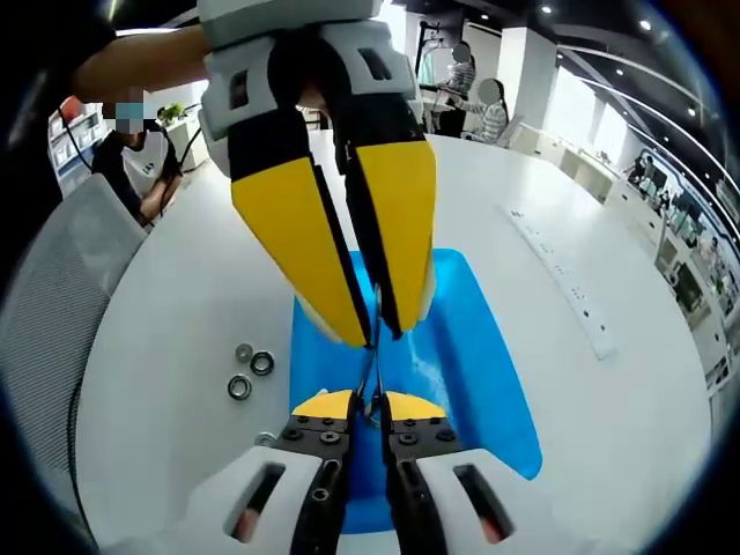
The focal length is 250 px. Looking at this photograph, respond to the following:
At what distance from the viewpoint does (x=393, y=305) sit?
0.213 ft

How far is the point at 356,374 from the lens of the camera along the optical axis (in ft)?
0.535

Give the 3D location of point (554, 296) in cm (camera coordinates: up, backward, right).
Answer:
(-1.6, -22.6, 21.2)

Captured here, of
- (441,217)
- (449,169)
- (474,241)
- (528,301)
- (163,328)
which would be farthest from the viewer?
(449,169)

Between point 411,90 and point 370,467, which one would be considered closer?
point 411,90

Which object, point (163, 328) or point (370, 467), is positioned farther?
point (163, 328)

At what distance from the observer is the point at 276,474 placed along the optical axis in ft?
0.156

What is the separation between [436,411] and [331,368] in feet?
0.314

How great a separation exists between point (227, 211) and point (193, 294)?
0.515 feet

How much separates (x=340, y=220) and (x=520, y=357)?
0.802ft

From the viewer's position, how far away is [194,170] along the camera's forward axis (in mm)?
2346

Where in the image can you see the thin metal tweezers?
[371, 371]

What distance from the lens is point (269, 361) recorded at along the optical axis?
0.163 meters

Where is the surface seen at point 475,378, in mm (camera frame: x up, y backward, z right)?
(-66, -147, 71)

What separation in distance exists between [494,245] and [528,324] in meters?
0.117

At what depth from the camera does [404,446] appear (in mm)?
63

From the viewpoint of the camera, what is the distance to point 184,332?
0.169 m

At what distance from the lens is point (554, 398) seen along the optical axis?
14.8 cm
